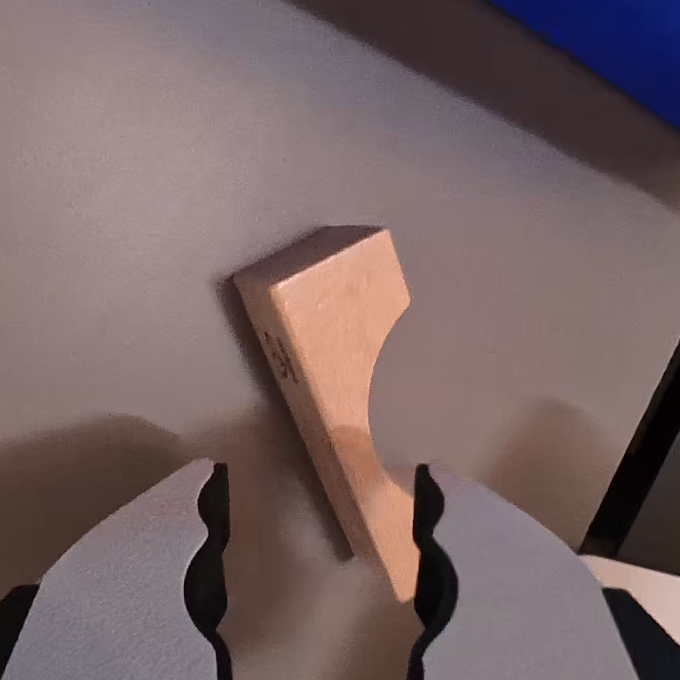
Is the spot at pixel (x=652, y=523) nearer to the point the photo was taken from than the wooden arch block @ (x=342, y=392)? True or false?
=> False.
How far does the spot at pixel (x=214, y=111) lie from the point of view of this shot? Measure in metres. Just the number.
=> 0.160
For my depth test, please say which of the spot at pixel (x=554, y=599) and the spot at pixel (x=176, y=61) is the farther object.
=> spot at pixel (x=176, y=61)
